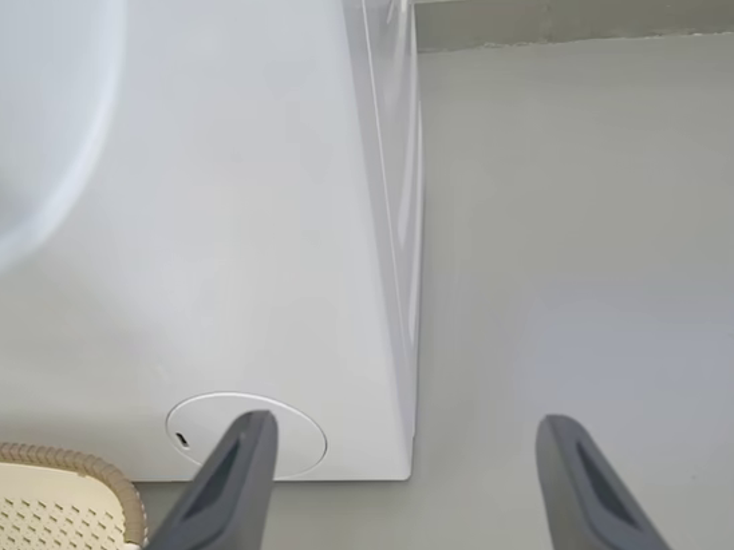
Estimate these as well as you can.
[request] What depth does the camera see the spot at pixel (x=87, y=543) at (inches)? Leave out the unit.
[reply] 17.1
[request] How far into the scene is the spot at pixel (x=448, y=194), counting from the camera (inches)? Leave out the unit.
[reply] 28.5
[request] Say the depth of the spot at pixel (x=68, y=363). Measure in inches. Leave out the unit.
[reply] 15.5
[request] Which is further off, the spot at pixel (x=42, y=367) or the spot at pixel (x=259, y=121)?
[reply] spot at pixel (x=42, y=367)
